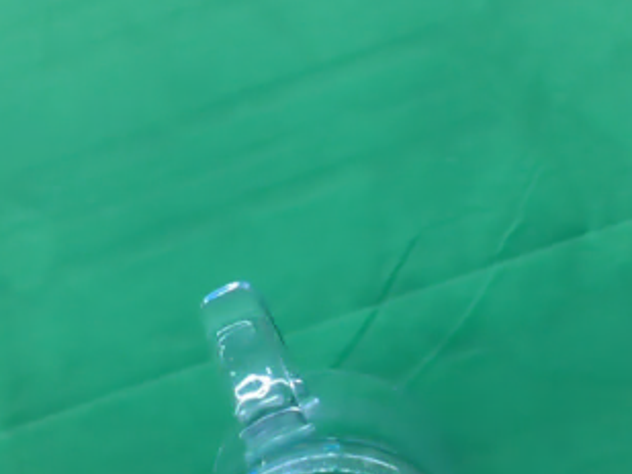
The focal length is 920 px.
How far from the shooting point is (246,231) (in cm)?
37.2

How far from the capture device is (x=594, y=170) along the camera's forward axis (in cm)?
36.2

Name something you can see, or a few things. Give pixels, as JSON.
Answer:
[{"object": "cup", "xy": [283, 436]}]

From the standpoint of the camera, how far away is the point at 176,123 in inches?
14.85

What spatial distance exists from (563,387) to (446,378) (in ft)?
0.149

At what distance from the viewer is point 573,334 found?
359mm

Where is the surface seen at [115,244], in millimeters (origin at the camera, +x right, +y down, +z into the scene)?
(-81, 3, 376)

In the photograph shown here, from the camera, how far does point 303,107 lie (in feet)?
1.226

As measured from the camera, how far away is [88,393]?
373 mm

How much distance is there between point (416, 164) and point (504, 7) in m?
0.072

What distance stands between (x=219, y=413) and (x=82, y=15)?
0.562 feet

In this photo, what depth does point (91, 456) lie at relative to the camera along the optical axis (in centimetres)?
37.1

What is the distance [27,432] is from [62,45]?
157 millimetres

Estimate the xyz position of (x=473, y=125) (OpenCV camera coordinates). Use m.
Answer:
(0.063, -0.044, 0.367)

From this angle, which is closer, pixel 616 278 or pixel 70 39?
pixel 616 278

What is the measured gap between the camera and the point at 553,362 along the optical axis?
359 mm
